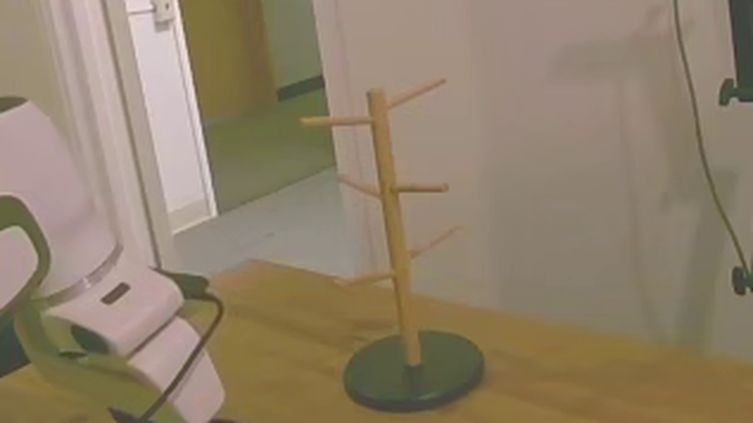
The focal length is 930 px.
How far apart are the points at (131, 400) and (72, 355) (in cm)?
5.4
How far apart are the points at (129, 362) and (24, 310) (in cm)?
8.3
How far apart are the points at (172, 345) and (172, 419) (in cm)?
5.9
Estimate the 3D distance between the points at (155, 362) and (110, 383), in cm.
8.2
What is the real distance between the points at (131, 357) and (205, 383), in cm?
5.7
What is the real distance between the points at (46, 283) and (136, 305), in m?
0.062
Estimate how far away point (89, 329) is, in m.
0.622
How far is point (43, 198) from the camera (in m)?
0.614
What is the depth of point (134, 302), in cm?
63.5
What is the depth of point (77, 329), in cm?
62.8
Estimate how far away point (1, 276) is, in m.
0.571
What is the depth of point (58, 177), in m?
0.623
